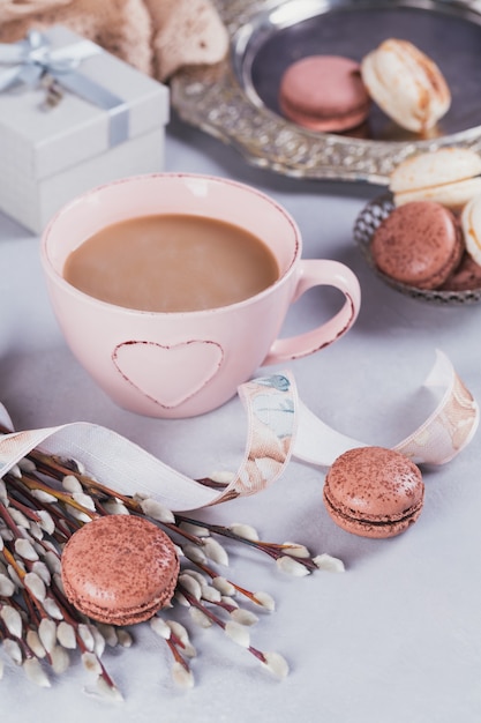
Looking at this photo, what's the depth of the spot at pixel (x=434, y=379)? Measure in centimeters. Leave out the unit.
68.9
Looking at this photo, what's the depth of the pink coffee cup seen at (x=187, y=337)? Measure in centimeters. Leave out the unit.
61.7
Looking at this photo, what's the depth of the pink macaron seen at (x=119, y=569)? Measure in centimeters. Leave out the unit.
56.5
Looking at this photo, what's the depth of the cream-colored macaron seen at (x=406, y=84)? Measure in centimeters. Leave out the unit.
80.9
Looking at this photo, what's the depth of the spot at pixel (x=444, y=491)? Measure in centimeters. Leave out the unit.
63.9
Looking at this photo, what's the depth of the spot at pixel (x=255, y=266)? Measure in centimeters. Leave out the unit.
65.6
